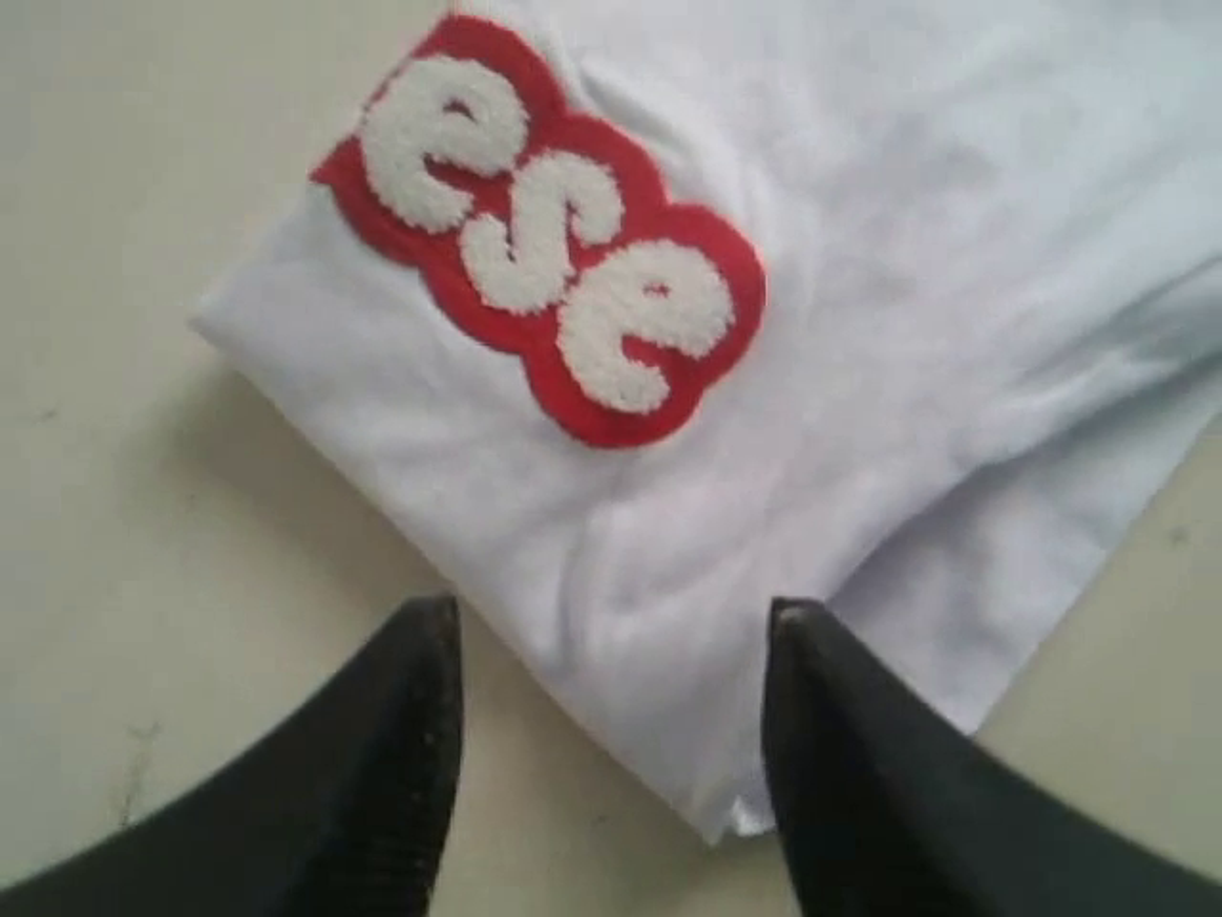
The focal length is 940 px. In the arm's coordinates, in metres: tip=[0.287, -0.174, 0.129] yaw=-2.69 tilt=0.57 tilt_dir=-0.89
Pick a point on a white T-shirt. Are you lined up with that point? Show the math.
White T-shirt: pixel (690, 314)
Where the gripper would land: (684, 633)
Offset right in the image ≈ 0.003 m
Offset up in the image ≈ 0.088 m
Image right, in the arm's axes = (cos(yaw), sin(yaw)) = (cos(-2.69), sin(-2.69)) = (-0.900, -0.436)
Image up, in the arm's axes = (-sin(yaw), cos(yaw)) = (0.436, -0.900)
Move = offset right × image right + offset up × image up = 0.003 × (-0.900, -0.436) + 0.088 × (0.436, -0.900) = (0.036, -0.081) m
New position = tip + move = (0.287, -0.174) + (0.036, -0.081) = (0.323, -0.255) m
Distance to move = √(0.036² + (-0.081)²) = 0.089 m
Lined up (within 0.02 m)? 0.089 ≥ 0.02, so no
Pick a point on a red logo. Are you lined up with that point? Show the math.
Red logo: pixel (537, 220)
Where the gripper would land: (684, 633)
Offset right in the image ≈ -0.041 m
Offset up in the image ≈ 0.117 m
Image right, in the arm's axes = (cos(yaw), sin(yaw)) = (cos(-2.69), sin(-2.69)) = (-0.900, -0.436)
Image up, in the arm's axes = (-sin(yaw), cos(yaw)) = (0.436, -0.900)
Move = offset right × image right + offset up × image up = -0.041 × (-0.900, -0.436) + 0.117 × (0.436, -0.900) = (0.088, -0.087) m
New position = tip + move = (0.287, -0.174) + (0.088, -0.087) = (0.375, -0.261) m
Distance to move = √(0.088² + (-0.087)²) = 0.124 m
Lined up (within 0.02 m)? 0.124 ≥ 0.02, so no
